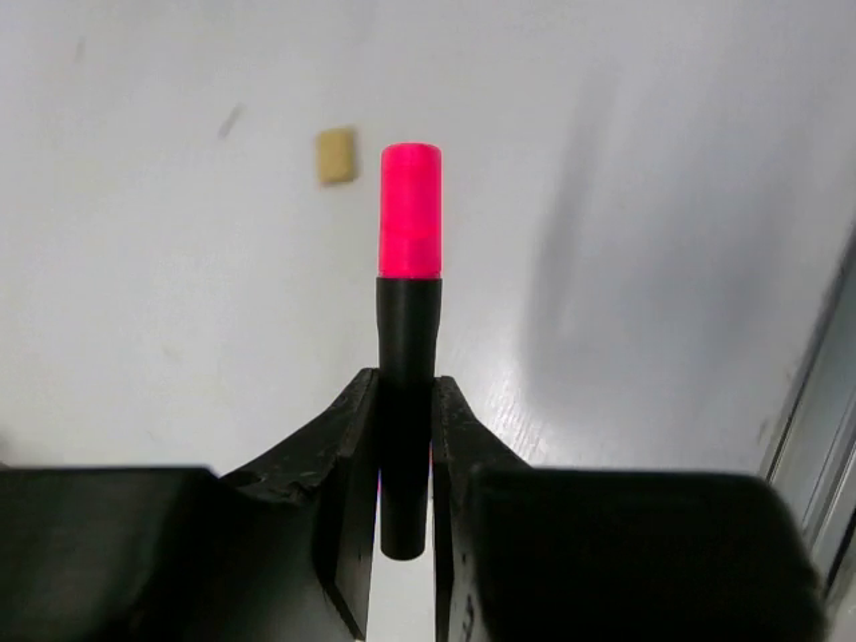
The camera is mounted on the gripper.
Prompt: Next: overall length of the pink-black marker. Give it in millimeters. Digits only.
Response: 104

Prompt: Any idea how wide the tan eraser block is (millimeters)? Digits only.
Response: 26

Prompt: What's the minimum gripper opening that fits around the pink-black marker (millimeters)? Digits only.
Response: 14

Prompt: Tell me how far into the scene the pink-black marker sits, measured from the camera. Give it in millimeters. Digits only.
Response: 125

